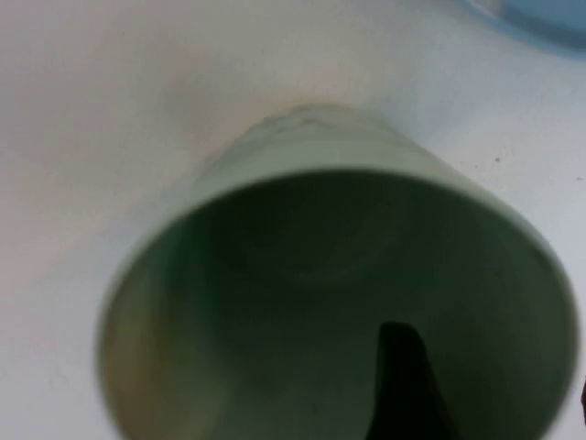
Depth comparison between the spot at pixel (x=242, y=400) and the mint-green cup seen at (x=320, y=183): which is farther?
the mint-green cup seen at (x=320, y=183)
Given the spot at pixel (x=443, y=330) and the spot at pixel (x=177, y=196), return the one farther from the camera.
the spot at pixel (x=177, y=196)
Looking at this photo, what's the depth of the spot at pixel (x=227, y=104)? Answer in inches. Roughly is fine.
7 inches
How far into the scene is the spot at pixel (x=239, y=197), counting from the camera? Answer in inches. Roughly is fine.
7 inches
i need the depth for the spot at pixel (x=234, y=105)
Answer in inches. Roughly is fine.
7 inches
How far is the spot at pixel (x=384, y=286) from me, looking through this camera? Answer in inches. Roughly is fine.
7 inches
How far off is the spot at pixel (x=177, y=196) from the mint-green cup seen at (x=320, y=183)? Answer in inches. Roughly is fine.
2 inches
